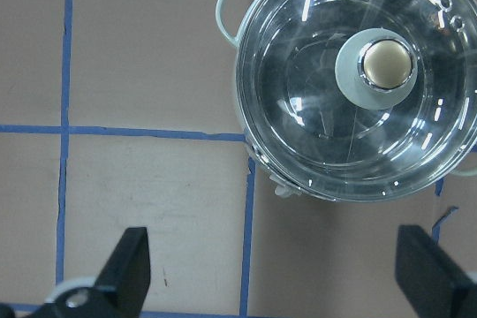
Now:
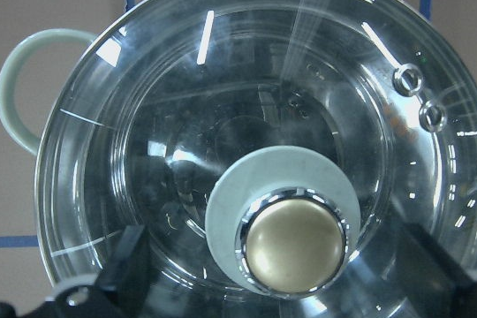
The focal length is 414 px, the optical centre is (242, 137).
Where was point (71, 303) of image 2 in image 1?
on the gripper
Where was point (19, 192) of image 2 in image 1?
[177, 101]
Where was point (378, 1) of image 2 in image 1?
out of view
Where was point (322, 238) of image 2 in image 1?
[400, 62]
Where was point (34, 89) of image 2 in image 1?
[195, 34]
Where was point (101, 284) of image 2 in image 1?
on the gripper
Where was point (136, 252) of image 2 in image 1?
on the gripper
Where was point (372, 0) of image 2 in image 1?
out of view
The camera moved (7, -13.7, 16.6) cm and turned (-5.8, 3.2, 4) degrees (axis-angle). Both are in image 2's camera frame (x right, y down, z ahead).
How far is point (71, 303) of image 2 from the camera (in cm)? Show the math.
Match in image 1: it moves with the camera, so can't triangulate
Estimated depth ~ 9.7 cm
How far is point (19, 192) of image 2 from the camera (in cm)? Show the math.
Match in image 1: (177, 101)
Lens distortion: small
Without the rotation = (177, 101) rotated by (5.8, -3.2, -4) degrees = (148, 63)
Shift in x = 148 - 19 = 129 px
Pixels from centre = 148 - 242 = -94 px
Depth = (focal length * move right - pixels from centre * move ahead) / shift = (414 * 7 - (-94) * 16.6) / 129 = (2898 - (-1560.4)) / 129 = 4458.4 / 129 = 34.6 cm
